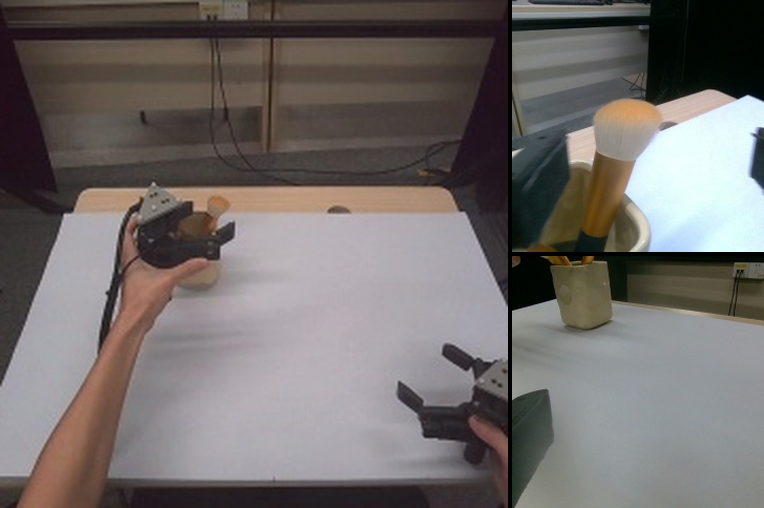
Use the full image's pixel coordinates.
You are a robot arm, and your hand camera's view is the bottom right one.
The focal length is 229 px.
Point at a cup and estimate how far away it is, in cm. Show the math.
Position in the image: (582, 293)
Opposite edges: (555, 294), (610, 287)
Apparent span = √((610 - 555)² + (294 - 287)²) = 55 px
True span ≈ 9.9 cm
Depth = focal length × true span / apparent span = 229 × 9.9 / 55 = 41.2 cm
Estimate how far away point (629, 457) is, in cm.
17.3
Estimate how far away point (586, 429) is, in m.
0.200
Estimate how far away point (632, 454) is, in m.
0.174
